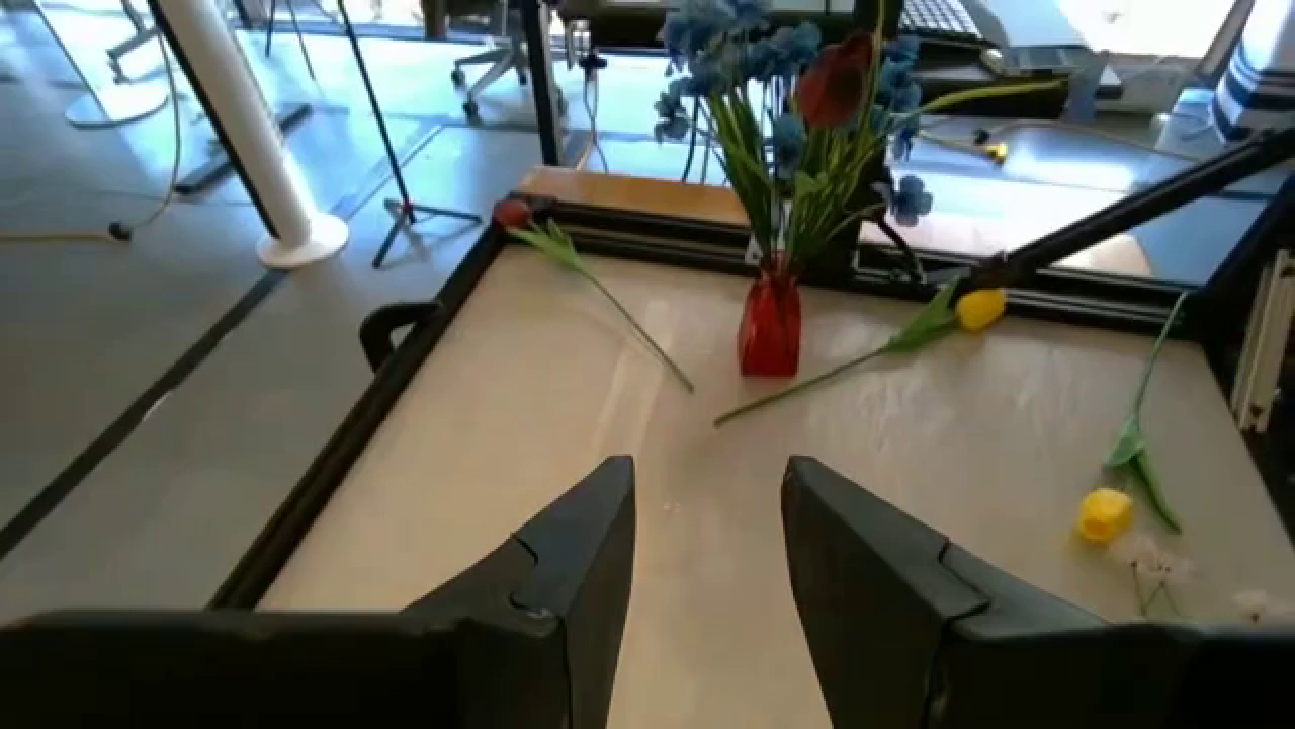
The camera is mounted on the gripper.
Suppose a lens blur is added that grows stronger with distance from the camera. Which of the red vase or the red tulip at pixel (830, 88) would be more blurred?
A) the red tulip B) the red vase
B) the red vase

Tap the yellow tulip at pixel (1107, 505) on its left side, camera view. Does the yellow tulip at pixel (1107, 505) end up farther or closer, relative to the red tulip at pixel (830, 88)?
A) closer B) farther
B) farther

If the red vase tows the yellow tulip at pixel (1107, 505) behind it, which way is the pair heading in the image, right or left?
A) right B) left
B) left

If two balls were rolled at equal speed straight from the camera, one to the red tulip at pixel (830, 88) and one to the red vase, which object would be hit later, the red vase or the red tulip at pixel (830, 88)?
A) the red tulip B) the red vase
B) the red vase

